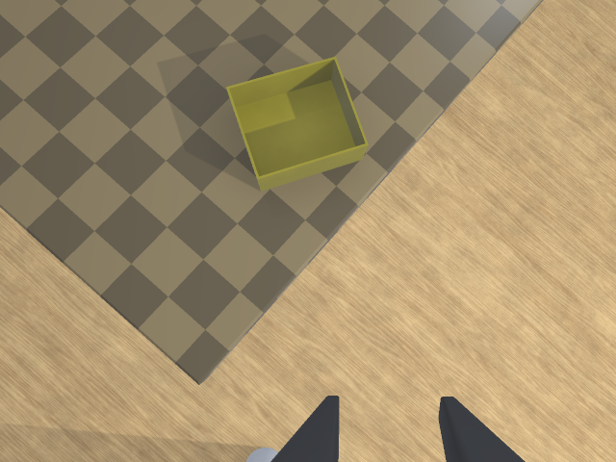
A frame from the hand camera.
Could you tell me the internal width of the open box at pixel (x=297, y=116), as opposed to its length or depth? 3 inches
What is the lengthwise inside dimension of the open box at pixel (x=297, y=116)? 3 inches
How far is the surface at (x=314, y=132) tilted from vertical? 90°
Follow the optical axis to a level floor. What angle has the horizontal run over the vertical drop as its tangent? 9°
